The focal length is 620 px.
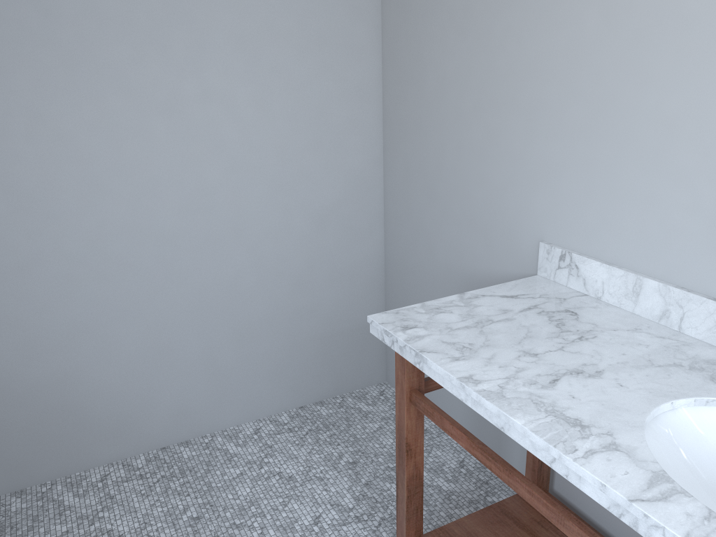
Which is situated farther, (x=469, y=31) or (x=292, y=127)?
(x=292, y=127)

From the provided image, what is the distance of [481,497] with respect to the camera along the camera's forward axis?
228 cm

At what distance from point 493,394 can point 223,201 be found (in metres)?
1.51

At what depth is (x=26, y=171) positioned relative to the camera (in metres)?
2.10

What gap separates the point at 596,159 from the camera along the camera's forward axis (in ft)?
5.61

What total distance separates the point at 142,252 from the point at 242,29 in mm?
920

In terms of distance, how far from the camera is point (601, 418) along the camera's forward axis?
3.94ft

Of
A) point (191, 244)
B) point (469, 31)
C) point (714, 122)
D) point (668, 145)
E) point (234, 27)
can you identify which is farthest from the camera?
point (191, 244)

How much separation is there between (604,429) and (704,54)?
876 mm

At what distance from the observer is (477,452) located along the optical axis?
1.42 m

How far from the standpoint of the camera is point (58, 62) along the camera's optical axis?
205 cm

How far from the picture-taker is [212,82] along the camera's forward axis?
2305 millimetres

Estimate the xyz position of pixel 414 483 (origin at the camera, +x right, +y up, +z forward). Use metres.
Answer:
(0.16, -0.61, 1.77)

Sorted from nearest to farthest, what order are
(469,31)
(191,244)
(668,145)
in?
(668,145)
(469,31)
(191,244)

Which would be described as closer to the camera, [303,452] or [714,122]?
[714,122]

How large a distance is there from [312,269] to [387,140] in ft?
2.12

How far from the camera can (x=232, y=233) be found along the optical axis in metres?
2.51

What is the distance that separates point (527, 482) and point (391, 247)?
1.63m

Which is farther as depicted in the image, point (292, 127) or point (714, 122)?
point (292, 127)

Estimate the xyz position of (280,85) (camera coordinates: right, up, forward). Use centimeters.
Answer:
(-31, 72, 243)

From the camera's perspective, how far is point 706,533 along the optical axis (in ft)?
2.99

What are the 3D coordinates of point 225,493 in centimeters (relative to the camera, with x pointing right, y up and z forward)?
(-50, -85, 234)

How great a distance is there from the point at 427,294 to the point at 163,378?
3.75 ft
